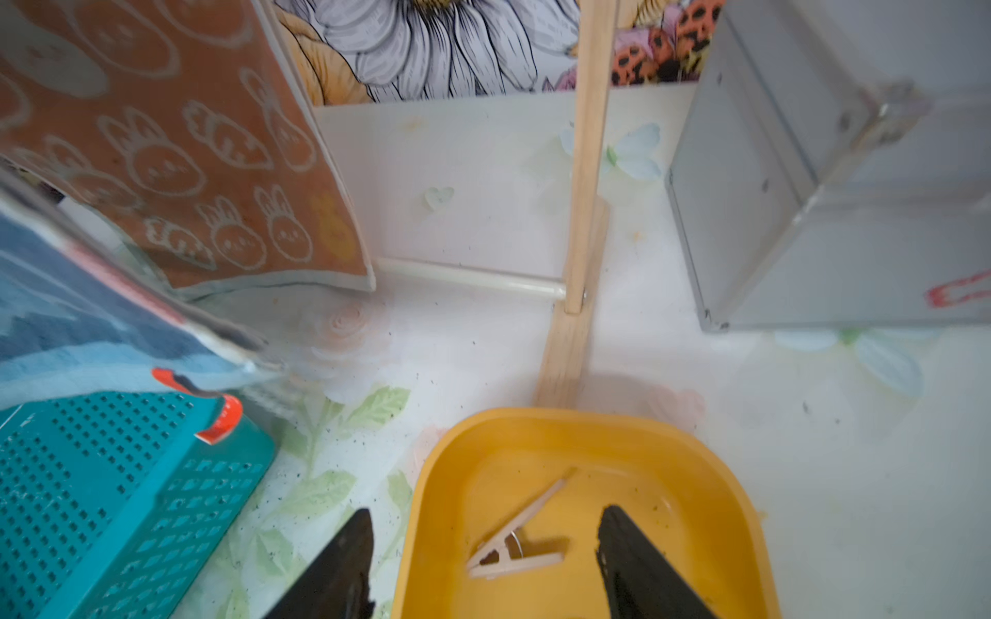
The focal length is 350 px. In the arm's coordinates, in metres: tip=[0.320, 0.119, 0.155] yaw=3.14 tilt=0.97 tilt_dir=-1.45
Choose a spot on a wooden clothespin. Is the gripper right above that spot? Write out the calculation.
Wooden clothespin: pixel (523, 519)
Going straight down, the gripper lands at: (526, 524)
Error right in the image ≈ -0.002 m
Error up in the image ≈ 0.002 m
Image right, in the arm's axes = (cos(yaw), sin(yaw)) = (cos(3.14), sin(3.14)) = (-1.000, 0.002)
Image up, in the arm's axes = (-sin(yaw), cos(yaw)) = (-0.002, -1.000)
Move = error right × image right + error up × image up = -0.002 × (-1.000, 0.002) + 0.002 × (-0.002, -1.000) = (0.002, -0.002) m
New position = tip + move = (0.320, 0.119) + (0.002, -0.002) = (0.322, 0.117) m
Length of the move = √(0.002² + (-0.002)²) = 0.003 m
Lined up (within 0.02 m)? 0.003 < 0.02, so yes
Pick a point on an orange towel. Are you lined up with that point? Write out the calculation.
Orange towel: pixel (160, 145)
Going straight down, the gripper lands at: (526, 524)
Error right in the image ≈ -0.253 m
Error up in the image ≈ 0.232 m
Image right, in the arm's axes = (cos(yaw), sin(yaw)) = (cos(3.14), sin(3.14)) = (-1.000, 0.002)
Image up, in the arm's axes = (-sin(yaw), cos(yaw)) = (-0.002, -1.000)
Move = error right × image right + error up × image up = -0.253 × (-1.000, 0.002) + 0.232 × (-0.002, -1.000) = (0.253, -0.233) m
New position = tip + move = (0.320, 0.119) + (0.253, -0.233) = (0.573, -0.114) m
Length of the move = √(0.253² + (-0.233)²) = 0.344 m
Lined up (within 0.02 m)? 0.344 ≥ 0.02, so no
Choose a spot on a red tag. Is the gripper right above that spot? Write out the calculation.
Red tag: pixel (220, 421)
Going straight down, the gripper lands at: (526, 524)
Error right in the image ≈ -0.152 m
Error up in the image ≈ 0.043 m
Image right, in the arm's axes = (cos(yaw), sin(yaw)) = (cos(3.14), sin(3.14)) = (-1.000, 0.002)
Image up, in the arm's axes = (-sin(yaw), cos(yaw)) = (-0.002, -1.000)
Move = error right × image right + error up × image up = -0.152 × (-1.000, 0.002) + 0.043 × (-0.002, -1.000) = (0.152, -0.043) m
New position = tip + move = (0.320, 0.119) + (0.152, -0.043) = (0.472, 0.076) m
Length of the move = √(0.152² + (-0.043)²) = 0.158 m
Lined up (within 0.02 m)? 0.158 ≥ 0.02, so no
